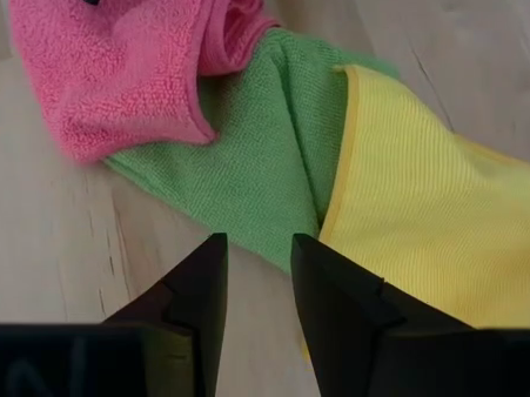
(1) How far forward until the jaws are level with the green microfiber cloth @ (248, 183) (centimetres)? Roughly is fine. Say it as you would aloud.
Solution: Ten centimetres
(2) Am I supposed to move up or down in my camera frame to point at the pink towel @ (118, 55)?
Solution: Up
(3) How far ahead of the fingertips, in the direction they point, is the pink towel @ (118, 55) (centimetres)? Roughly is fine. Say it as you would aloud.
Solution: Twelve centimetres
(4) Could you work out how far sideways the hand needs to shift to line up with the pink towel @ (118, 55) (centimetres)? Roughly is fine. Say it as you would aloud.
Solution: Left seven centimetres
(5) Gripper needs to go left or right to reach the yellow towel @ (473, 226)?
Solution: Right
